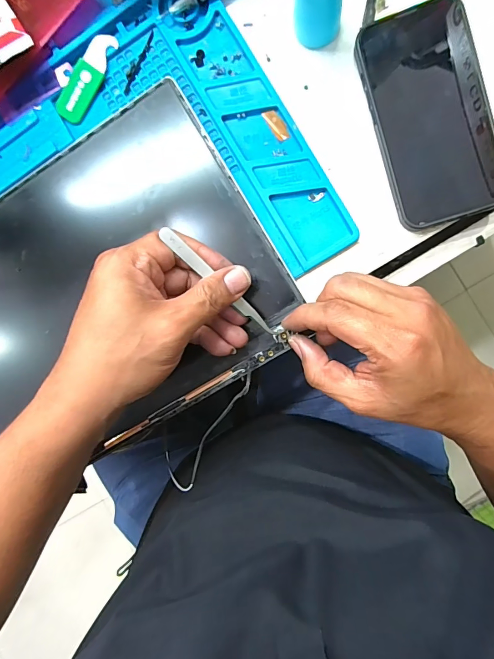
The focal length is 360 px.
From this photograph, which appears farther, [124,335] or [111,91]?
[111,91]

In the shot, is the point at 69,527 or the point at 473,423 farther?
the point at 69,527

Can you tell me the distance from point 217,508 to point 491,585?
17.0 centimetres

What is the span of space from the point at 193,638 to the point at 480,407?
0.710 ft

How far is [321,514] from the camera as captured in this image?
0.815 feet

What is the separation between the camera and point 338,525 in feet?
0.784

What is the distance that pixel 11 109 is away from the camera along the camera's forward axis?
0.296 meters

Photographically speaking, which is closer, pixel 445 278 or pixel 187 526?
pixel 187 526

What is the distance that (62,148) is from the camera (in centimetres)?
29.4

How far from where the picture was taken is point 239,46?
0.912 ft

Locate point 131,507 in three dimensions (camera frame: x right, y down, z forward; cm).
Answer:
(-16.8, 25.9, 52.9)

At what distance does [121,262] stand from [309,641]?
0.229 metres

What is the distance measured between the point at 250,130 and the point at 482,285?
2.985 ft

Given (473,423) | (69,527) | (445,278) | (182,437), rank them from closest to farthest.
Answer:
(473,423) → (182,437) → (445,278) → (69,527)

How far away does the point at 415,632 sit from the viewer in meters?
0.175

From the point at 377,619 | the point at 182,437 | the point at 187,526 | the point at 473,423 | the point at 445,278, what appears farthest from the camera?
the point at 445,278

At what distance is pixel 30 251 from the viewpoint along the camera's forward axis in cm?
78.5

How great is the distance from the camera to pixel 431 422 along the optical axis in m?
0.241

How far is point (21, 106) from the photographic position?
297mm

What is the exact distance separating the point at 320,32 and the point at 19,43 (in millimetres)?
215

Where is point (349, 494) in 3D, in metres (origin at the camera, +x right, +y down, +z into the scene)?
(0.073, 0.117, 0.259)

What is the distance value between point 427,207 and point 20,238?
0.779 meters

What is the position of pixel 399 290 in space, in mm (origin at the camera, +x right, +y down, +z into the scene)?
(100, -26, 238)
